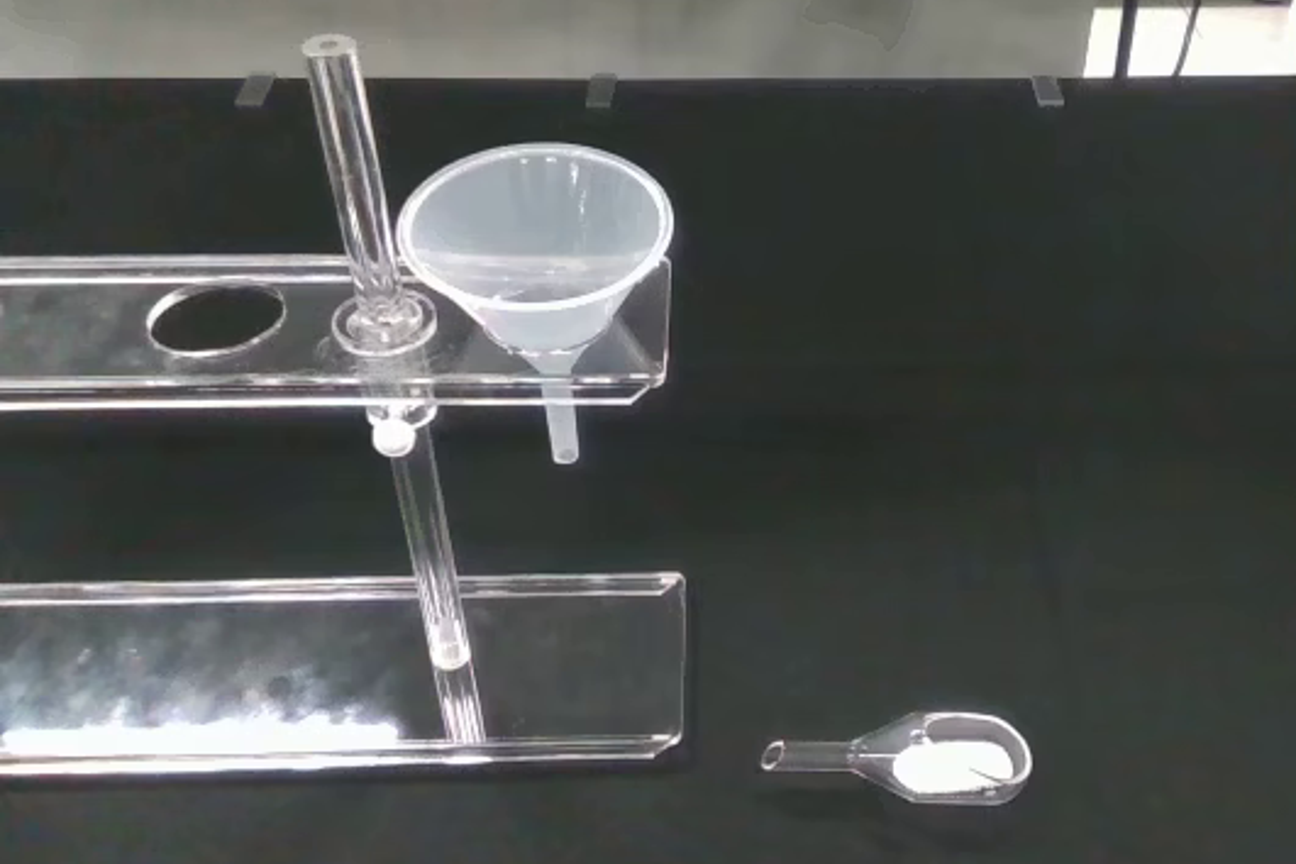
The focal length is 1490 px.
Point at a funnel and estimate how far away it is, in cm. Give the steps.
Location: (533, 237)
Edges: (486, 331), (664, 195)
Span in the image = sqrt((664 - 486)**2 + (331 - 195)**2) = 224 px
Actual span ~ 7.5 cm
Depth = focal length * actual span / span in the image = 1490 * 7.5 / 224 = 49.9 cm
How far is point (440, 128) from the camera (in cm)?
98.5
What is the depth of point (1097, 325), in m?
0.833
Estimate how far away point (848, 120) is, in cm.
100.3
